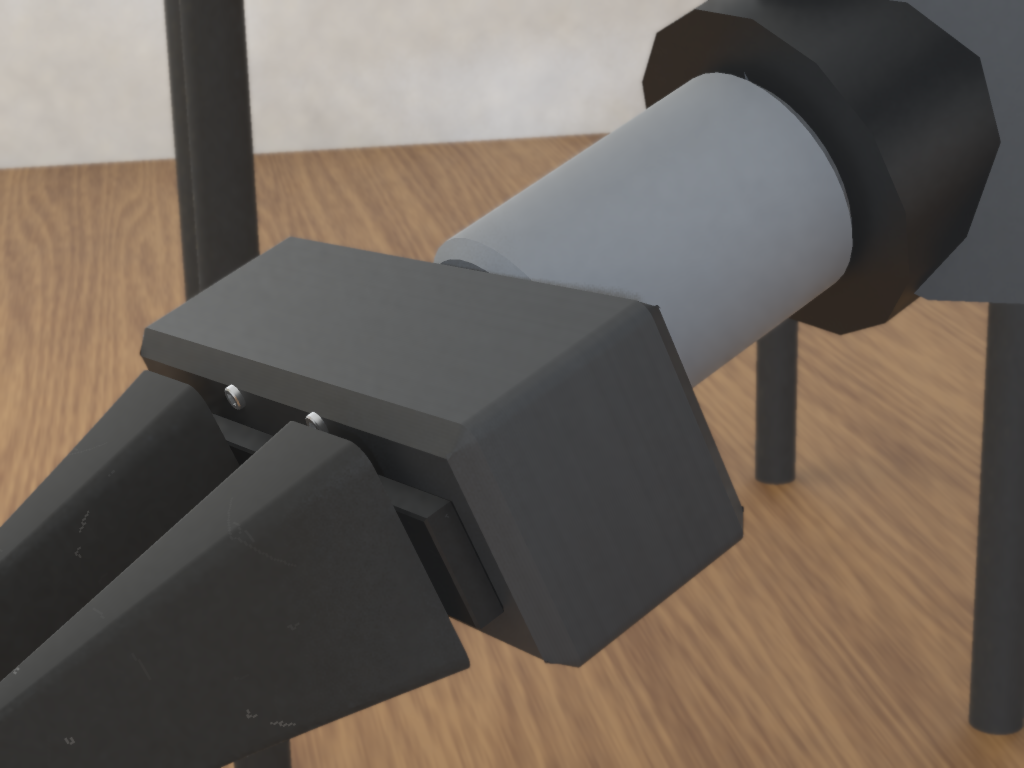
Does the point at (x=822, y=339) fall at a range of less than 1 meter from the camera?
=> No
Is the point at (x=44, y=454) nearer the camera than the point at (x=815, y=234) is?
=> No
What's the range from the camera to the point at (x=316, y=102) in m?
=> 2.580 meters
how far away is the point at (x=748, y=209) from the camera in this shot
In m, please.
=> 0.404 meters
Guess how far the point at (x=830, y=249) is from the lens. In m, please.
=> 0.417 meters
